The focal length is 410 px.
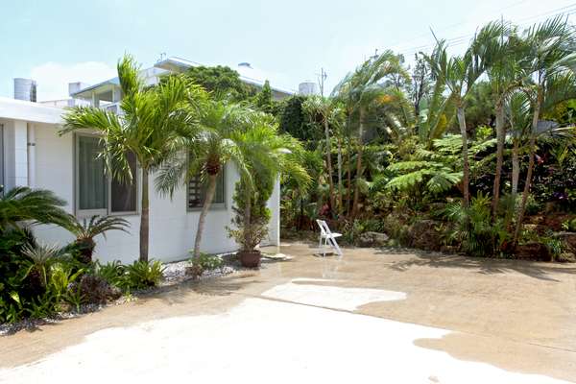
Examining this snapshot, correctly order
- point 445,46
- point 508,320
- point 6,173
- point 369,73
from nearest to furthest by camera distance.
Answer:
1. point 508,320
2. point 6,173
3. point 445,46
4. point 369,73

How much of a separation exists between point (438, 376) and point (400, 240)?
8.44 meters

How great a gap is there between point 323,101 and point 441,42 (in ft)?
13.5

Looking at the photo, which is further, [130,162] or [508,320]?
[130,162]

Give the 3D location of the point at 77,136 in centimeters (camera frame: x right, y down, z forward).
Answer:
(-390, -102, 755)

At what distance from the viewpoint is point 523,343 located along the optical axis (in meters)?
4.44

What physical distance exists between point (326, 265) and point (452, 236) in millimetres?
3516

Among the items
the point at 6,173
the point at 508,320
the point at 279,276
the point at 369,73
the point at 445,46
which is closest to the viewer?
the point at 508,320

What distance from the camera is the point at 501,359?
4.00m

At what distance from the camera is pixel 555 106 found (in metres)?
9.22

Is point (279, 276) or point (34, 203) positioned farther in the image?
point (279, 276)

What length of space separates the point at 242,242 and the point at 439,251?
5.42m

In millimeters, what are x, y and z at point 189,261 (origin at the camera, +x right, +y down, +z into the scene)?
(-2053, 1452, 8508)

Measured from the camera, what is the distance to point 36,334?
4773 millimetres

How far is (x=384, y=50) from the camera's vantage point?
41.6 feet

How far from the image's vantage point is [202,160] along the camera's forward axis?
7.39 m

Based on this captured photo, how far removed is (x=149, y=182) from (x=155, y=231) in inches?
42.6

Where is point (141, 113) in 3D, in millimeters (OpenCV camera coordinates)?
(-2280, -1218, 6352)

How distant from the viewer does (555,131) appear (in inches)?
365

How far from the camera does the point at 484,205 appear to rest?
10.5 meters

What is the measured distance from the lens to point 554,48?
350 inches

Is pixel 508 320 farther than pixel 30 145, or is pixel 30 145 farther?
pixel 30 145

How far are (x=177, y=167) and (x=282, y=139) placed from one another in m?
2.41
